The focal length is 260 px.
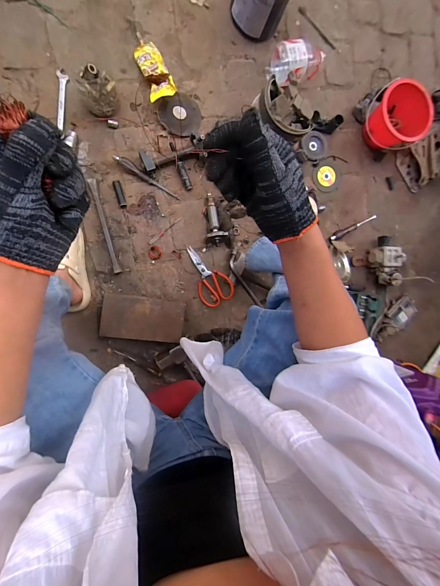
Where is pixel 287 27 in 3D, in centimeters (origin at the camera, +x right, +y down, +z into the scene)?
(20.4, -79.8, 77.1)

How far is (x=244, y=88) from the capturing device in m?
0.762

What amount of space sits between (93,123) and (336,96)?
2.457ft

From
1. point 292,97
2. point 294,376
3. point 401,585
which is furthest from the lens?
point 292,97

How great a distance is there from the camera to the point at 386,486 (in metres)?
0.208

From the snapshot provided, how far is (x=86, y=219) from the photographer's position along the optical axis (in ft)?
2.353

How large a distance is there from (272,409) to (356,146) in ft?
3.002

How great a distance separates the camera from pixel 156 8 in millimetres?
696

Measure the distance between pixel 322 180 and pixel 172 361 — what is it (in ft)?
2.469

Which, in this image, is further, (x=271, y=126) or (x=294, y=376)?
(x=271, y=126)

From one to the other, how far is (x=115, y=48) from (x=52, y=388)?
0.857m

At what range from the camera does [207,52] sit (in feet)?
2.415

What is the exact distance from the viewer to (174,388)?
82.4cm

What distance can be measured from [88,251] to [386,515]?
777mm

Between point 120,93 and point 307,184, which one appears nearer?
point 120,93

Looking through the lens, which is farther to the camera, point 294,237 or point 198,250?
point 198,250

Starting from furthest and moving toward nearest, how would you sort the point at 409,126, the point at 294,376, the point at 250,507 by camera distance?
the point at 409,126, the point at 294,376, the point at 250,507

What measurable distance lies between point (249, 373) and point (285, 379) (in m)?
0.119

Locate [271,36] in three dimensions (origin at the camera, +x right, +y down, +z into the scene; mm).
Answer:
(151, -755, 754)

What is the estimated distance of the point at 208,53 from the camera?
0.736 meters

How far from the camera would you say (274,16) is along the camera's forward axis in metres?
0.696

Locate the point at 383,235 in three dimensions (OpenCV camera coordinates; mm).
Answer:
(550, -192, 860)

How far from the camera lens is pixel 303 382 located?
0.341 metres
